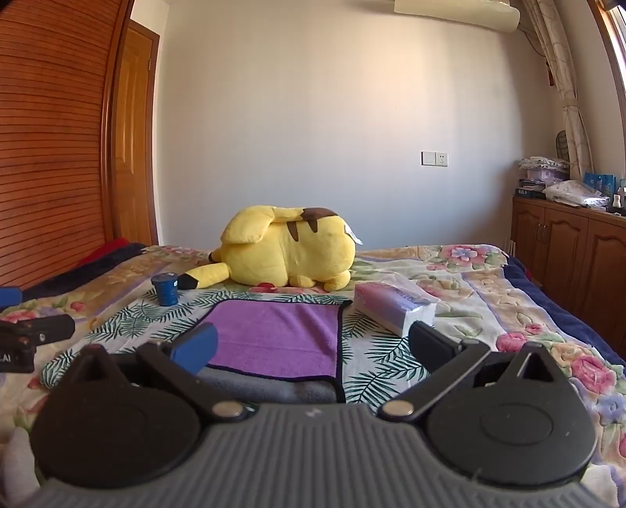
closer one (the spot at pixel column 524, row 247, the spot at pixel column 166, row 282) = spot at pixel column 166, row 282
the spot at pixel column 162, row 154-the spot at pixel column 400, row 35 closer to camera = spot at pixel column 400, row 35
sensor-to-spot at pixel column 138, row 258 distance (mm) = 876
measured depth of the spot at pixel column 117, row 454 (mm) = 37
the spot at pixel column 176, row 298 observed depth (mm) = 612
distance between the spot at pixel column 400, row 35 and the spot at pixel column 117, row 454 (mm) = 2057
